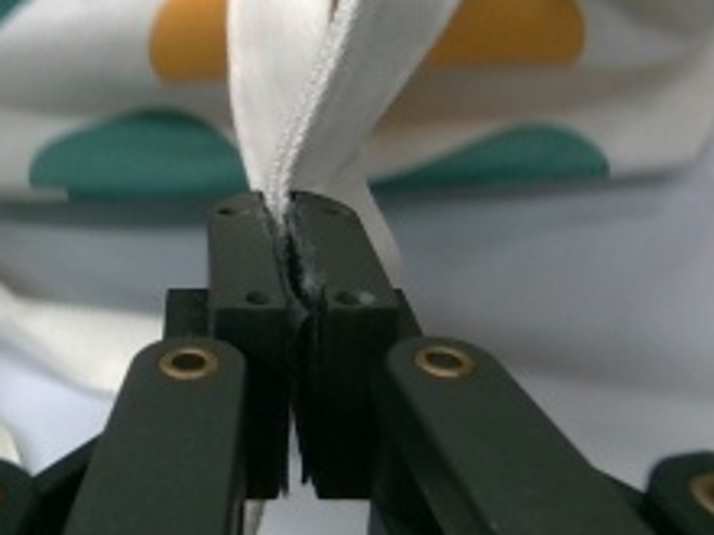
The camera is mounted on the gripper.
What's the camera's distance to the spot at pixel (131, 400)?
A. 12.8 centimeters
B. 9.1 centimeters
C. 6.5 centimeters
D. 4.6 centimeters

C. 6.5 centimeters

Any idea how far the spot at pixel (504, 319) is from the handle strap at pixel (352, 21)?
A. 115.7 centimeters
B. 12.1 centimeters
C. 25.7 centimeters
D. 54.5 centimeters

B. 12.1 centimeters

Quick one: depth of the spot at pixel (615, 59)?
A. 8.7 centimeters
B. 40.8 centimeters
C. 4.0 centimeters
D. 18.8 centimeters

D. 18.8 centimeters

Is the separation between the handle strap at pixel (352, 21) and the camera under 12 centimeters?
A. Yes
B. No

A. Yes

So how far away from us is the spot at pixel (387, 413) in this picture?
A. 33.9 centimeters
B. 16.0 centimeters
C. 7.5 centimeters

C. 7.5 centimeters

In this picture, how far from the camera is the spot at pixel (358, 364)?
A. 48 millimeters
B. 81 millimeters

B. 81 millimeters

